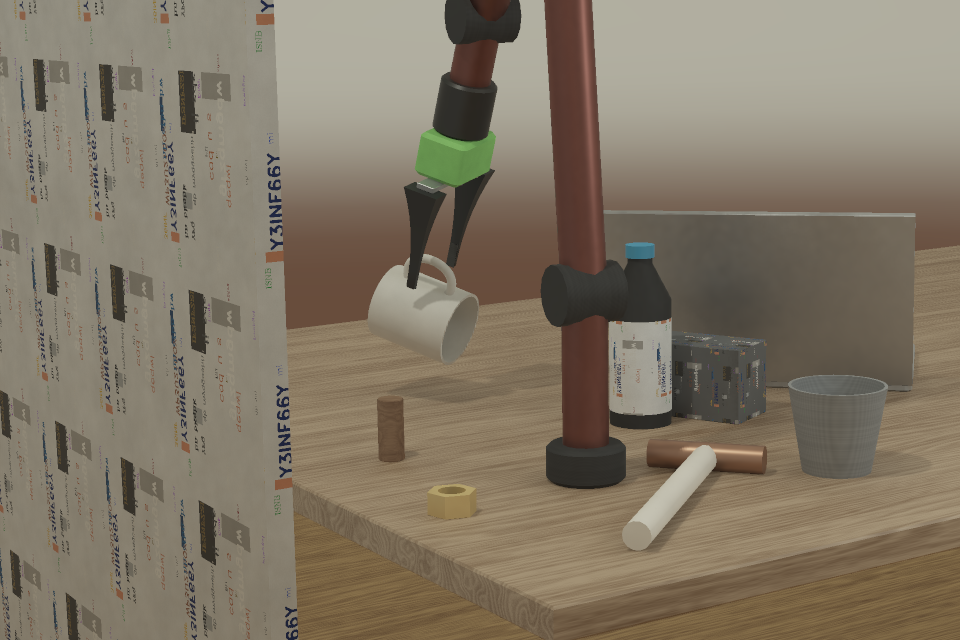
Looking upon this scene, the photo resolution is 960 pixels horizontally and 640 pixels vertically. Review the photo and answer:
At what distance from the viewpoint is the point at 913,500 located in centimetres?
166.6

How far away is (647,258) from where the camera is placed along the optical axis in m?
1.93

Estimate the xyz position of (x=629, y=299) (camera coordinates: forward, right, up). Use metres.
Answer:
(1.926, 0.153, 0.021)

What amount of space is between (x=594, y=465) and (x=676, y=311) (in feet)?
1.42

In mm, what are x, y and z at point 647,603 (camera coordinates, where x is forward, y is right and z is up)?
(1449, 129, -218)

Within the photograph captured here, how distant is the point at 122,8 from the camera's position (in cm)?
137.1

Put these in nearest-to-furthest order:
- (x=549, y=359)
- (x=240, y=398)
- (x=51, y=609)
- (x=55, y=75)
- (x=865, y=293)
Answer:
(x=240, y=398) → (x=55, y=75) → (x=51, y=609) → (x=865, y=293) → (x=549, y=359)

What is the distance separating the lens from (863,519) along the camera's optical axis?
1.61 m

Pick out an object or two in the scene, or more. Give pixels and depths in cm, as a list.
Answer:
- laptop (788, 285): 206.2 cm
- nut (452, 501): 163.4 cm

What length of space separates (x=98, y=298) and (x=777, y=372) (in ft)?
2.96

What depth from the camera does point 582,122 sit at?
1.69 meters

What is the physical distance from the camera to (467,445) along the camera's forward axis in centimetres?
189.3

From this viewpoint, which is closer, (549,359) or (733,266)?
(733,266)

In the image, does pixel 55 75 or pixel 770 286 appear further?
pixel 770 286

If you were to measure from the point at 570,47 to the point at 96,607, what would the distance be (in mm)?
637

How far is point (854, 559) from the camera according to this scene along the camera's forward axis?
61.37 inches

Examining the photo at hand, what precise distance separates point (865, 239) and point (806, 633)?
214.1cm

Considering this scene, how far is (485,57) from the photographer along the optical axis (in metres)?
1.94
